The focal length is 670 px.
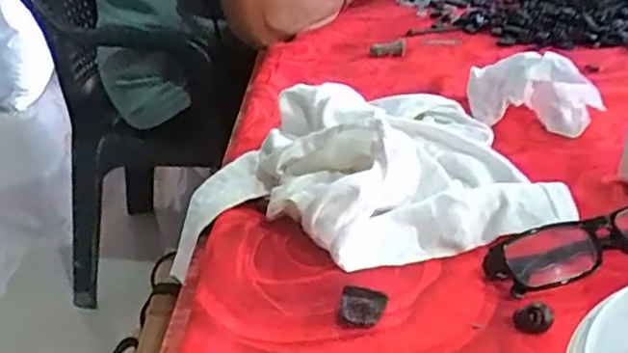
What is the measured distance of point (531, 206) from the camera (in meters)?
0.427

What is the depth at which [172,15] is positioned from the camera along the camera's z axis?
957 millimetres

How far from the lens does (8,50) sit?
195.9cm

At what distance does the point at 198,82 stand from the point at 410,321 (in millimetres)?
638

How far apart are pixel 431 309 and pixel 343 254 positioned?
0.058 m

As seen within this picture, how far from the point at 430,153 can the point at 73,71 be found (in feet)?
2.368

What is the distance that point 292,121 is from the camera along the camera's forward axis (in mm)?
501

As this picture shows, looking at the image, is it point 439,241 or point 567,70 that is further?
point 567,70

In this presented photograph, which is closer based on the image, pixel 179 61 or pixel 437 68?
pixel 437 68

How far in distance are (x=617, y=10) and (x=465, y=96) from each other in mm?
300

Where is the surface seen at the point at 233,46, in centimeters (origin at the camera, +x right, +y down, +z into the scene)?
(-11.0, -17.7, 91.0)

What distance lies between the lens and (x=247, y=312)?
1.195 feet

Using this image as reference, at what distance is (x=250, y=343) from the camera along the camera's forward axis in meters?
0.343

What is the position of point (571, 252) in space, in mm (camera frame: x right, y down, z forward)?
(151, 44, 392)

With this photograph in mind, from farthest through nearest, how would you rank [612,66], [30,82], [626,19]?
[30,82], [626,19], [612,66]

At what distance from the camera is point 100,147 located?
1042 millimetres

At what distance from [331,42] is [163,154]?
0.334m

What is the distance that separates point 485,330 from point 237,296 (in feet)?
0.448

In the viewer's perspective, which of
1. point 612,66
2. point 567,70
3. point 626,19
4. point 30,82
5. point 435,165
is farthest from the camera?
point 30,82

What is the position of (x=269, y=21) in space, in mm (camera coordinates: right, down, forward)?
(-58, -199, 858)

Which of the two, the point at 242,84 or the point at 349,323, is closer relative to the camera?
the point at 349,323

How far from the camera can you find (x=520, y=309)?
356mm

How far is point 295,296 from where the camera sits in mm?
375
